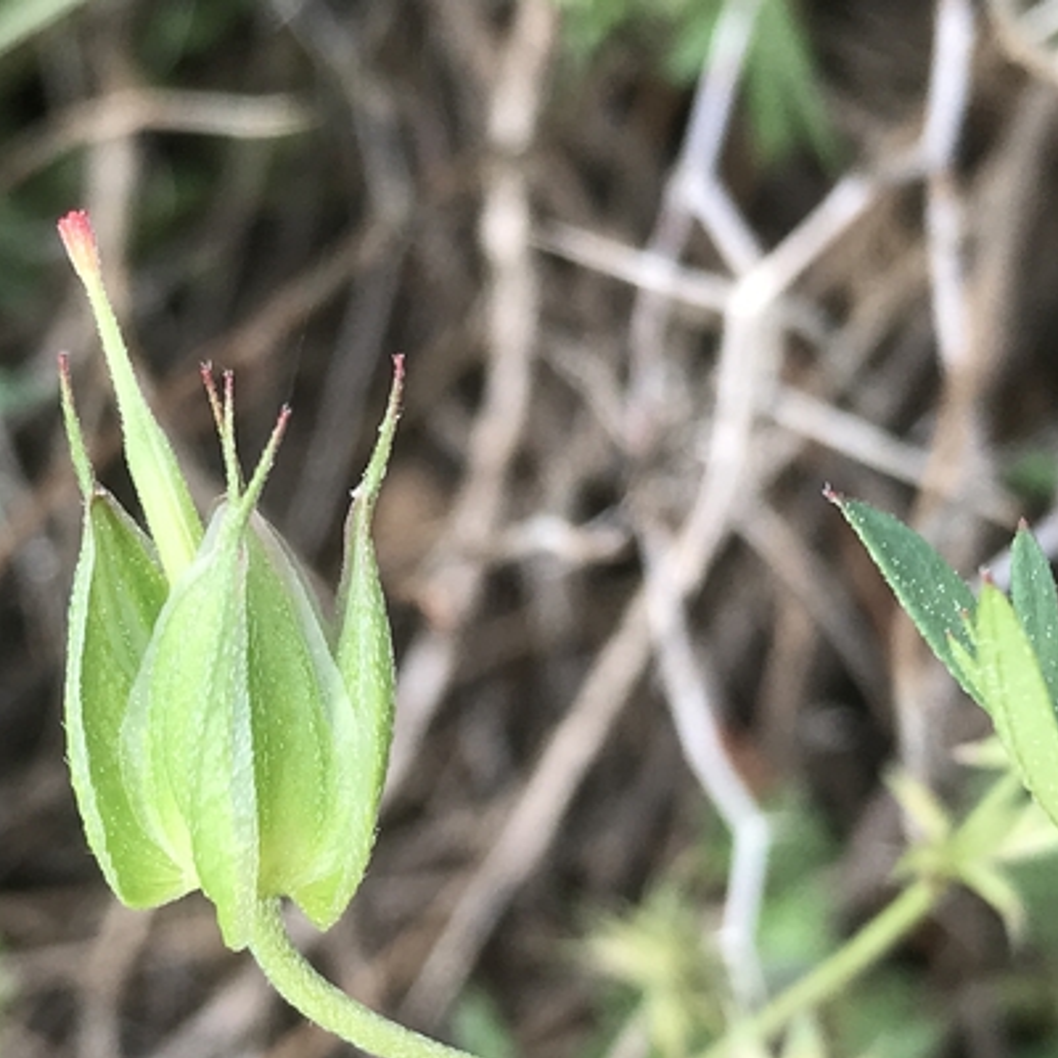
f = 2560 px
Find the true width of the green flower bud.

9mm

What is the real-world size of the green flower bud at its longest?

20mm

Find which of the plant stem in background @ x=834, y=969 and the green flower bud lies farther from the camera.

the plant stem in background

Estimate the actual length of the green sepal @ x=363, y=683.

15mm

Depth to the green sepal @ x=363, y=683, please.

67mm

